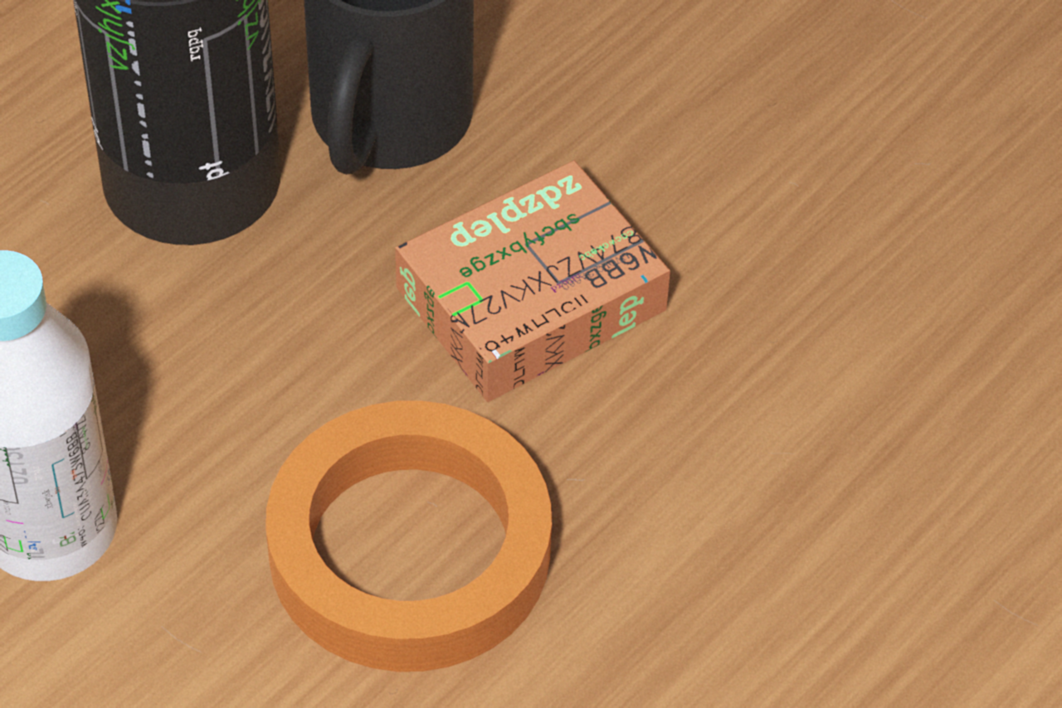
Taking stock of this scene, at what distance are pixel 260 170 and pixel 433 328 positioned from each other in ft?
0.33

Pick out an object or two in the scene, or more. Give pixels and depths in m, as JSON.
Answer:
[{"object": "mug", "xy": [390, 79], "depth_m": 1.169}]

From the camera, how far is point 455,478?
3.672 feet

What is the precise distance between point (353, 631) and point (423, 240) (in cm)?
18.4

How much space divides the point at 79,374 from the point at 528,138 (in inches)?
11.23

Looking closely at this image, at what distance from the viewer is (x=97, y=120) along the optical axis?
3.780 feet

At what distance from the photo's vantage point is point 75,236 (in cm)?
118.9

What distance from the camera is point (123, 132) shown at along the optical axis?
113.9 cm

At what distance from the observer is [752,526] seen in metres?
1.11

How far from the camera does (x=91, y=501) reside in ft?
3.49

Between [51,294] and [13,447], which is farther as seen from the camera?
[51,294]

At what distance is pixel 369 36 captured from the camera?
1150 millimetres

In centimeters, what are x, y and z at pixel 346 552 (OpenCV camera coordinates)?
(-7.1, 7.7, 109.8)

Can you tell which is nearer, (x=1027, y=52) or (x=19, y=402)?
(x=19, y=402)

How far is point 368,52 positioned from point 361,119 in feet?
0.16

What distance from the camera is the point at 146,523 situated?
110.4cm

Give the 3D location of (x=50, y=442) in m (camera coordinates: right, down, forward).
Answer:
(-0.173, 0.032, 1.019)
